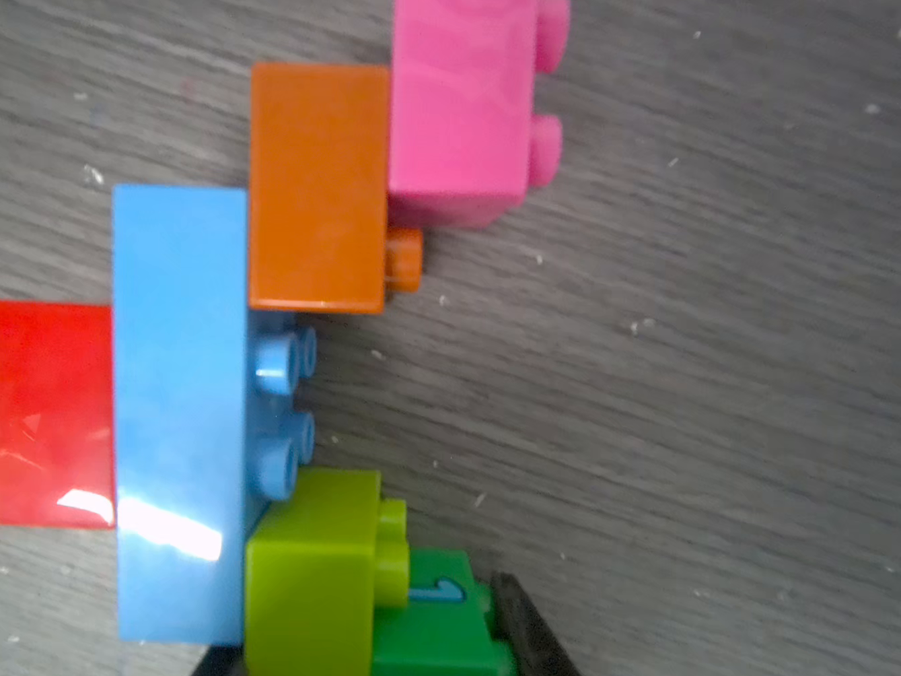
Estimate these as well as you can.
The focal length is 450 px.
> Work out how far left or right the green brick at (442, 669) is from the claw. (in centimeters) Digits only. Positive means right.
0.5
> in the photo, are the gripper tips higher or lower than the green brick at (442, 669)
higher
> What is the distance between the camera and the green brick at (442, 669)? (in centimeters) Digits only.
6.2
